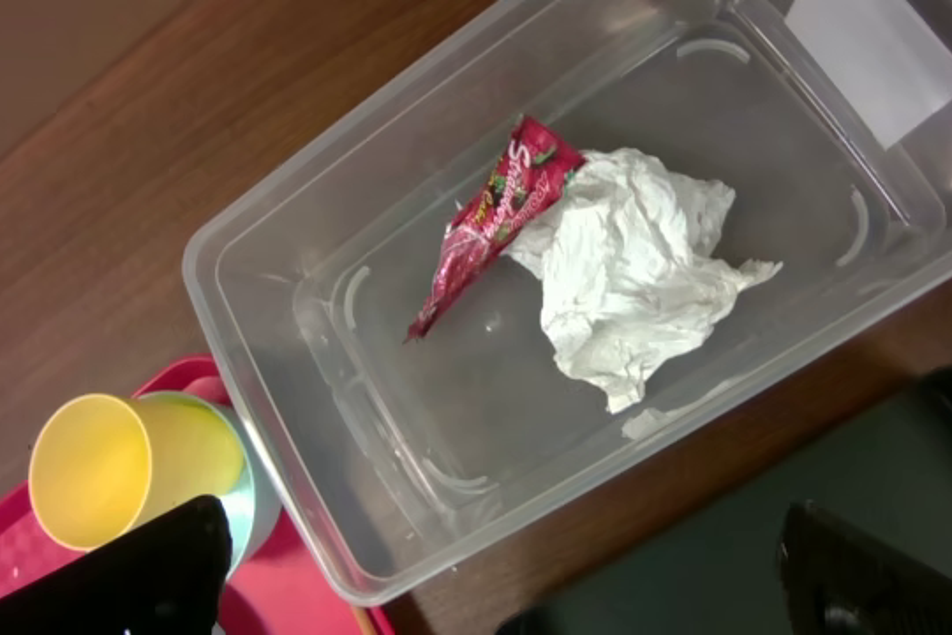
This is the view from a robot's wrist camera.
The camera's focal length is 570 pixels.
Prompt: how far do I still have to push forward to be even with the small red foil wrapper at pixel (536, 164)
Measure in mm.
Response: 230 millimeters

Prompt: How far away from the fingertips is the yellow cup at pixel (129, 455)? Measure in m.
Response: 0.295 meters

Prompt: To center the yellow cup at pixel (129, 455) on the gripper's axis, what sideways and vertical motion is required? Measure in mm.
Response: Left 203 millimeters, down 125 millimeters

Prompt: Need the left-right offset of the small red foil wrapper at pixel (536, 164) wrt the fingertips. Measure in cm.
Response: Right 1.6 centimeters

